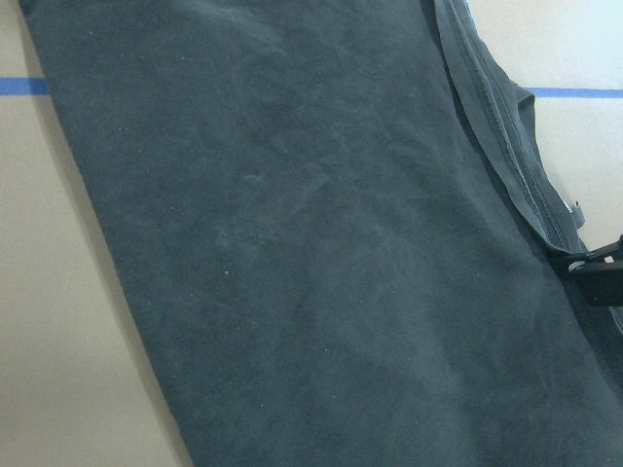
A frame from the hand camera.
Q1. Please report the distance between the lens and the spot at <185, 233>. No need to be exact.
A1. 10 in.

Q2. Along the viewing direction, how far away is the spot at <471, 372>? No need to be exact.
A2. 12 in.

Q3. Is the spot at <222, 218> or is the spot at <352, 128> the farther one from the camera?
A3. The spot at <352, 128>.

